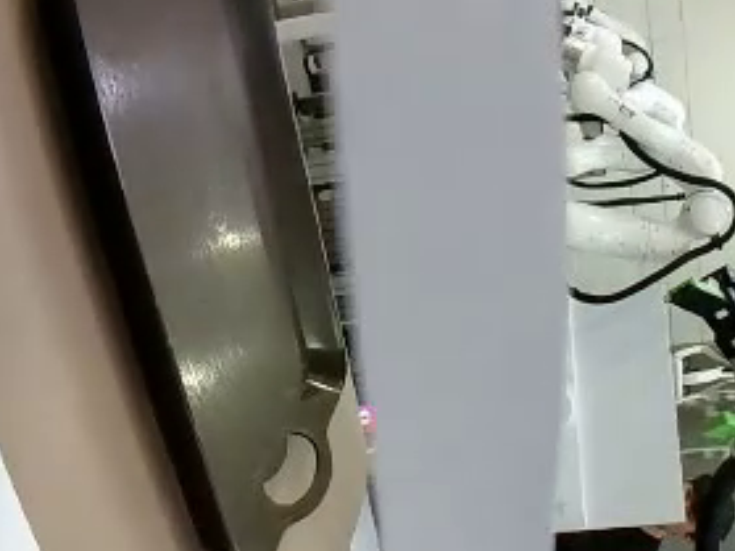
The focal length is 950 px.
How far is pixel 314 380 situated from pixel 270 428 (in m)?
0.10

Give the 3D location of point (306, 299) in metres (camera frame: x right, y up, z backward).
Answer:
(-0.048, -0.018, -0.755)

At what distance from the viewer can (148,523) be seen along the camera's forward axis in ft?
1.60

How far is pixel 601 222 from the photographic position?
2260 mm

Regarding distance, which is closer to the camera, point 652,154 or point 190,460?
point 190,460

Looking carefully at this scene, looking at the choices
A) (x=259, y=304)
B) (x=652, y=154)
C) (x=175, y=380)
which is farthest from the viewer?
(x=652, y=154)

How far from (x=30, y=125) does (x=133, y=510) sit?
201 mm

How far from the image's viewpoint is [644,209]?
2.31 meters

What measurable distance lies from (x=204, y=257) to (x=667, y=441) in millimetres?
1937

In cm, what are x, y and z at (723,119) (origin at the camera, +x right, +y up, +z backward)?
(191.8, 90.6, -494.4)

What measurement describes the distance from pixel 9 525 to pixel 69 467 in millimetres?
57

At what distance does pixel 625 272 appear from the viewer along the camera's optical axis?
88.65 inches

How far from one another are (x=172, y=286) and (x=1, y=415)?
0.612 feet

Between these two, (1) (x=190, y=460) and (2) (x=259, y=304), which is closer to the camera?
(1) (x=190, y=460)

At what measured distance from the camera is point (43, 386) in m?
0.41

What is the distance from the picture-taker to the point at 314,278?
0.75 m

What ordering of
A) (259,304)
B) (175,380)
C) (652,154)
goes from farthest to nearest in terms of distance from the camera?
(652,154) > (259,304) > (175,380)

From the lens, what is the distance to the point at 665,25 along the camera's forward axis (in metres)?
4.89

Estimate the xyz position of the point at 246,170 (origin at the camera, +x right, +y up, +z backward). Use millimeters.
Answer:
(-88, 78, -686)

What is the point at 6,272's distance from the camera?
1.297ft

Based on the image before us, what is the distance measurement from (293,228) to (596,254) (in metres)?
1.63

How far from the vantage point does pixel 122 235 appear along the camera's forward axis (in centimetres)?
47.3
